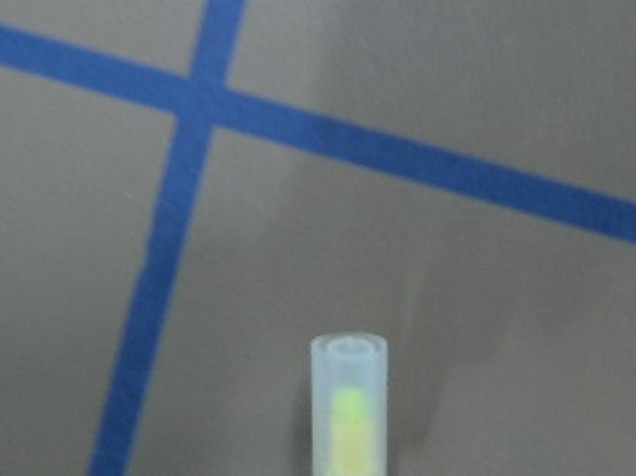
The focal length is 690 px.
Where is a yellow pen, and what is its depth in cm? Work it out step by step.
Location: (350, 362)
Edge pixels: (313, 440), (386, 440)
Size in pixels = 386 - 313 = 73 px
Real size: about 1.6 cm
Distance = focal length * real size / size in pixels = 690 * 1.6 / 73 = 15.1 cm
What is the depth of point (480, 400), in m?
0.18
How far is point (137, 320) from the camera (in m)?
0.18
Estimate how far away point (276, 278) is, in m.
0.18
